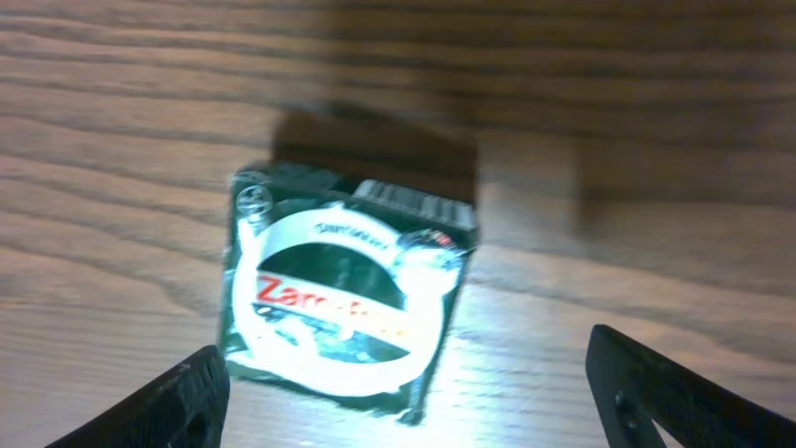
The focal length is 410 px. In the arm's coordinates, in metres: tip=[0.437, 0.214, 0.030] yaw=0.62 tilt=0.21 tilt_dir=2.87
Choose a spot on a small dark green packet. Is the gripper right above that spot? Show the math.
Small dark green packet: at (342, 299)
Where the gripper would land: (393, 370)
Gap right in the image: about -0.011 m
Gap up in the image: about 0.018 m
Image right, in the arm's axes = (cos(yaw), sin(yaw)) = (cos(0.62), sin(0.62)) = (0.814, 0.581)
Image up, in the arm's axes = (-sin(yaw), cos(yaw)) = (-0.581, 0.814)
Move = gap right * image right + gap up * image up = -0.011 * (0.814, 0.581) + 0.018 * (-0.581, 0.814) = (-0.019, 0.008) m
Target = tip + move = (0.437, 0.214) + (-0.019, 0.008) = (0.418, 0.222) m
Distance to move = sqrt((-0.019)^2 + 0.008^2) = 0.021 m
Lined up (within 0.02 m)? 0.021 >= 0.02, so no
